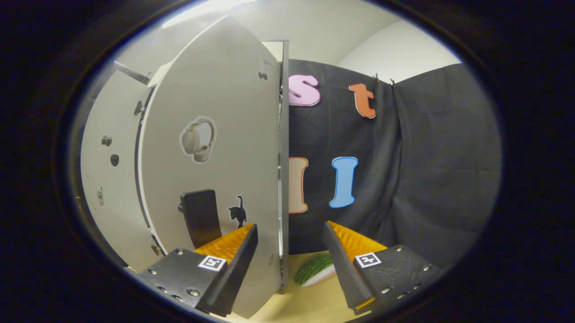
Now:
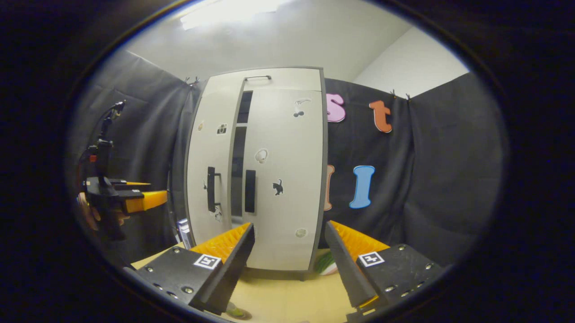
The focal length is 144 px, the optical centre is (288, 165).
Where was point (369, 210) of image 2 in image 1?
[353, 209]
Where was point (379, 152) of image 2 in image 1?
[362, 141]
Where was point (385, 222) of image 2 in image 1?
[372, 222]
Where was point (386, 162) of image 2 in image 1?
[370, 152]
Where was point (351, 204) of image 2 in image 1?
[331, 203]
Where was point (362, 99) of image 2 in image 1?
[341, 82]
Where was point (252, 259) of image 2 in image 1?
hidden
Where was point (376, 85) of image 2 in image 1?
[358, 68]
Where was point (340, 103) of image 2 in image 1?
[314, 85]
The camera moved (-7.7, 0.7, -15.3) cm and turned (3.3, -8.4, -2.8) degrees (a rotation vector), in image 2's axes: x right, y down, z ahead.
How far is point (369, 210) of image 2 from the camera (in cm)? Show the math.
Same point in image 1: (353, 209)
Lens distortion: too large to triangulate
Depth by eye ≈ 82.4 cm
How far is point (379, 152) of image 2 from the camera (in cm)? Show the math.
Same point in image 1: (362, 141)
Lens distortion: too large to triangulate
Depth by eye ≈ 82.2 cm
